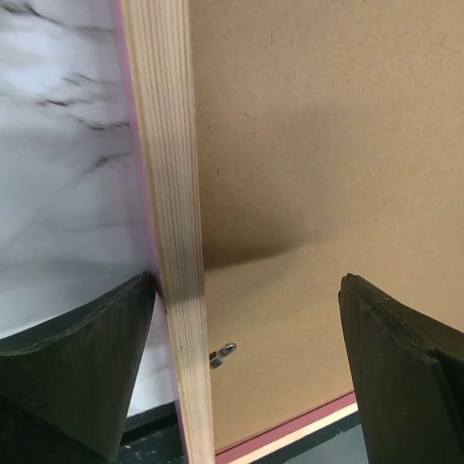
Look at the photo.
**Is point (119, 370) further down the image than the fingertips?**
Yes.

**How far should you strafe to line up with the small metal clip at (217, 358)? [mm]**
From here, 18mm to the left.

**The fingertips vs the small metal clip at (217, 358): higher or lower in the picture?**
In the picture, the fingertips appear higher than the small metal clip at (217, 358).

